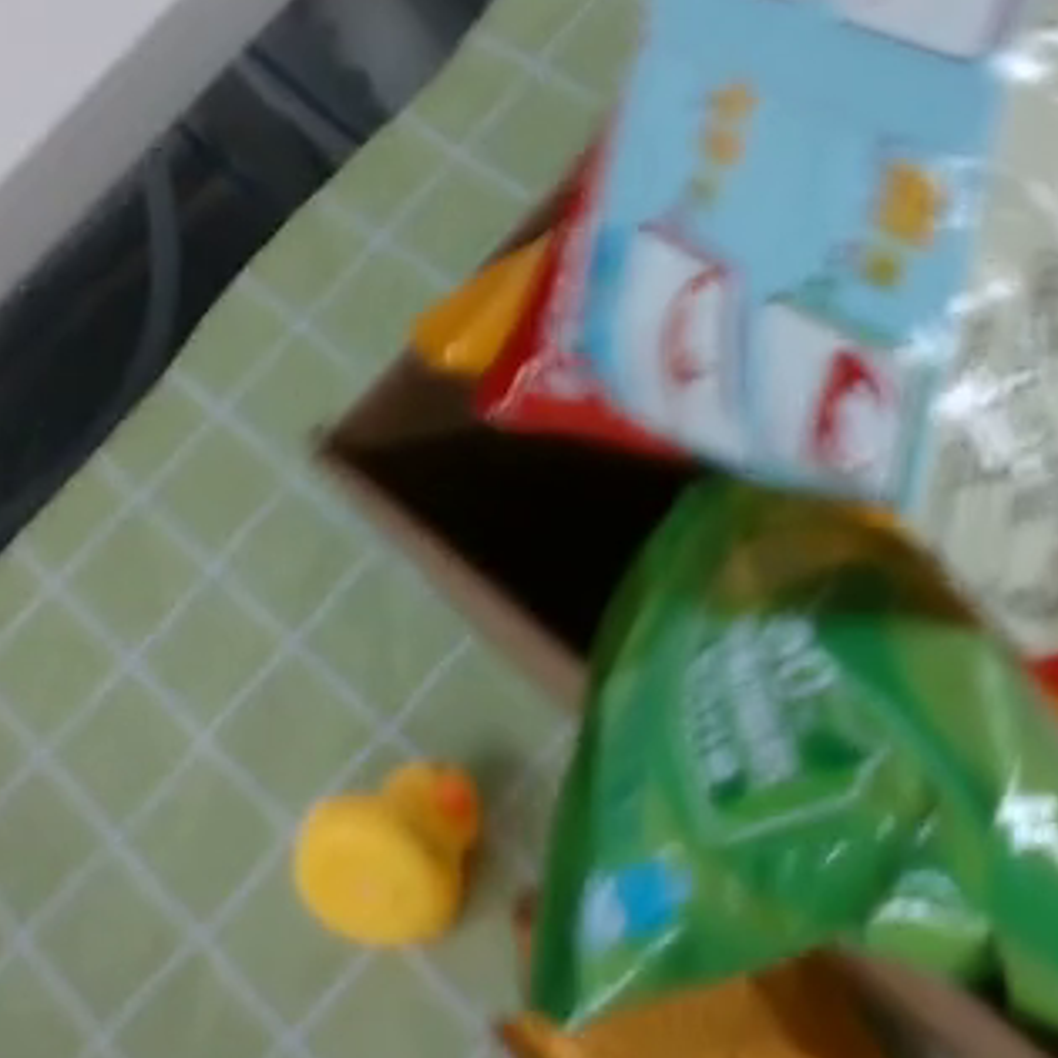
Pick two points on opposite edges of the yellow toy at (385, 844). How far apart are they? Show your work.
Physical size ≈ 4.6 cm
Endpoints: (360, 942), (406, 767)
Apparent size = √((406 - 360)² + (942 - 767)²) = 181 px
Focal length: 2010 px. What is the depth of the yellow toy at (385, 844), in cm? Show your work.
Distance = focal length × physical size / apparent size = 2010 × 4.6 / 181 = 51.1 cm
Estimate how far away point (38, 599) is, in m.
0.616
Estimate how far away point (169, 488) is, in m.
0.617
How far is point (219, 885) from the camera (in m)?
0.550
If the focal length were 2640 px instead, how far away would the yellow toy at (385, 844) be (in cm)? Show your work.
Distance = focal length × physical size / apparent size = 2640 × 4.6 / 181 = 67.1 cm
